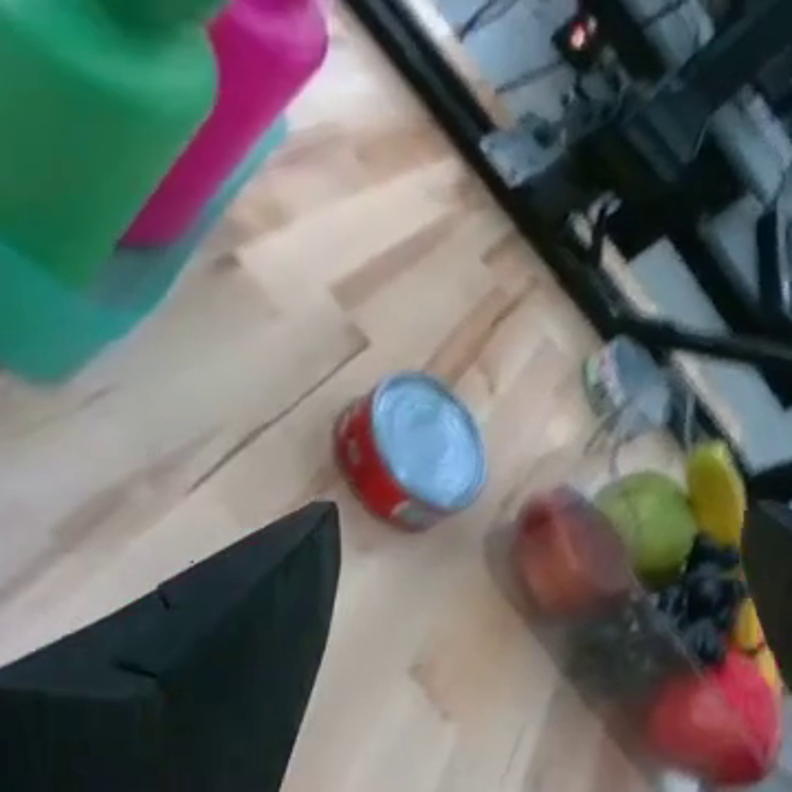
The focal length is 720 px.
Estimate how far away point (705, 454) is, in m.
0.461
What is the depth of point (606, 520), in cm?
41.8
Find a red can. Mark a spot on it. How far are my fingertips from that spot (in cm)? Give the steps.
Where the fingertips would meet: pixel (547, 528), depth ≈ 11.0 cm
Red can: pixel (412, 452), depth ≈ 37.8 cm
Ahead = object depth − fingertip depth = 37.8 − 11.0 = 26.8 cm
Right of the fingertips ≈ -4.7 cm
Down from the fingertips ≈ 0.7 cm
Straight-line distance = √(ahead² + right² + down²) = √(26.8² + (-4.7)² + 0.7²) = 27.2 cm
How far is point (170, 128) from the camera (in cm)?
22.2
